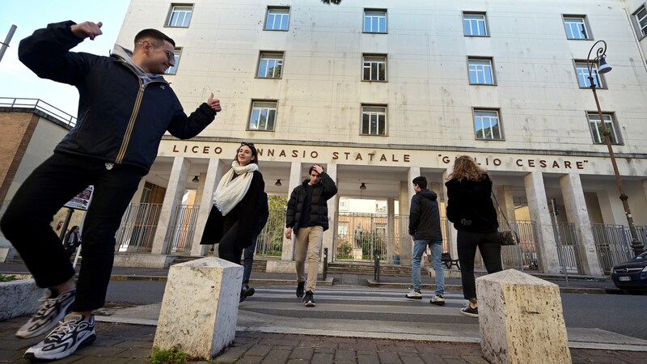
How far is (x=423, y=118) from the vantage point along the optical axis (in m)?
14.7

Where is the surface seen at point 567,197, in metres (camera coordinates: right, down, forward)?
(11.76, 0.76, 13.76)

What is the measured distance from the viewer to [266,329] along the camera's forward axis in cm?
276

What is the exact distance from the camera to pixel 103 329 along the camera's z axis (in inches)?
99.3

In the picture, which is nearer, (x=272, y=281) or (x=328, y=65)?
(x=272, y=281)

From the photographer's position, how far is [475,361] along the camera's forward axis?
2143 mm

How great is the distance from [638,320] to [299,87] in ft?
47.7

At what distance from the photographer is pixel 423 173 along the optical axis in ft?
48.8

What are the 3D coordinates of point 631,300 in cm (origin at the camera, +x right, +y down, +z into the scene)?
(729, 281, 675)

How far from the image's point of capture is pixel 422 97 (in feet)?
49.5

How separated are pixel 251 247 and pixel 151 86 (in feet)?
10.4

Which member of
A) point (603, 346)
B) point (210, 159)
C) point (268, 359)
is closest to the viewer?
point (268, 359)

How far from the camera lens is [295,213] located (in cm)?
488

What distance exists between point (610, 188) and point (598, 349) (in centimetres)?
1765

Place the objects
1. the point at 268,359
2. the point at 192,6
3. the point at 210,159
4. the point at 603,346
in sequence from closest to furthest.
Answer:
the point at 268,359 → the point at 603,346 → the point at 210,159 → the point at 192,6

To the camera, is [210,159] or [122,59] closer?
[122,59]

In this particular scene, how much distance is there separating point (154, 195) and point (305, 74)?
12812 millimetres

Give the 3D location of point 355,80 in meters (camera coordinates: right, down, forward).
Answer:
(1.74, -5.53, 15.54)

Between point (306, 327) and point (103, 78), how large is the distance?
2.86m

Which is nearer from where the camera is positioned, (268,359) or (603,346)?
(268,359)

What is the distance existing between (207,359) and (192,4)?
20848mm

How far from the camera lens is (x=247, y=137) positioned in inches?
570

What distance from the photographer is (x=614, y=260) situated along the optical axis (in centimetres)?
1322
